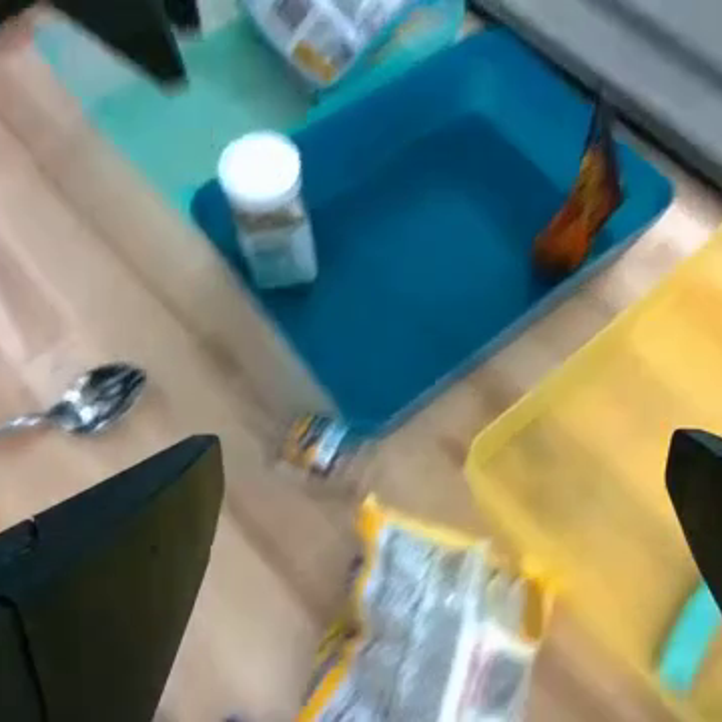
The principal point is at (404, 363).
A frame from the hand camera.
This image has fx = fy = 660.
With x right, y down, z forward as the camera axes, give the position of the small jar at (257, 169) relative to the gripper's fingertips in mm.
(-87, -121, 243)
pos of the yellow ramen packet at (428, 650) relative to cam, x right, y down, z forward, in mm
(13, 139, 310)
